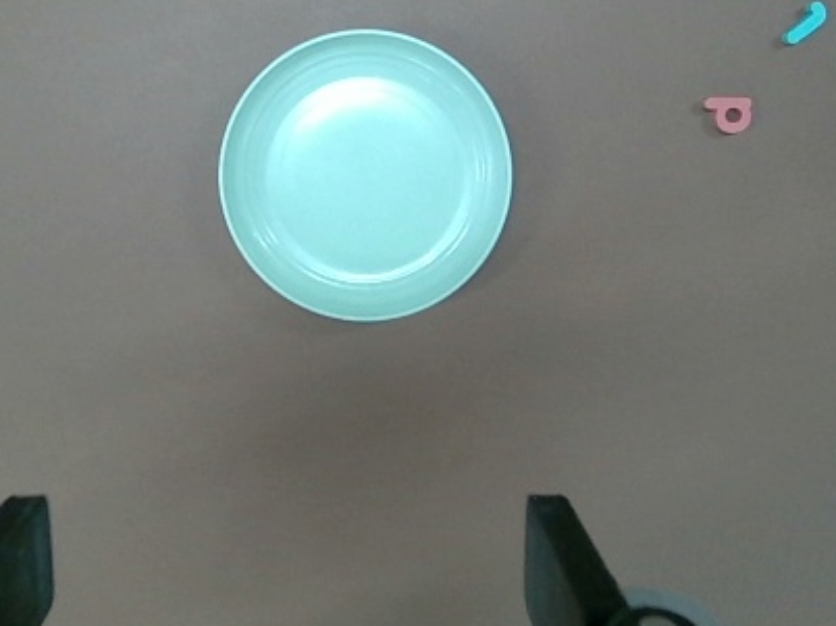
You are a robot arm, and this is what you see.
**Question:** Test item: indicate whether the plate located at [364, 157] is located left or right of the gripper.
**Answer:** Right, as far as I can tell.

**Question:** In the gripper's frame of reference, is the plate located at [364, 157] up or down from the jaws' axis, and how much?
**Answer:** It's 6.3 cm up in the gripper's frame.

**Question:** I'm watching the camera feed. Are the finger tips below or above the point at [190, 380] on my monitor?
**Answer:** The finger tips appear below the point at [190, 380] in the picture.

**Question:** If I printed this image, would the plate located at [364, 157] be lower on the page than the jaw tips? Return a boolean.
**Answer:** False.

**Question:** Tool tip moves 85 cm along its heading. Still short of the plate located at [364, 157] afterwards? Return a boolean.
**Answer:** False

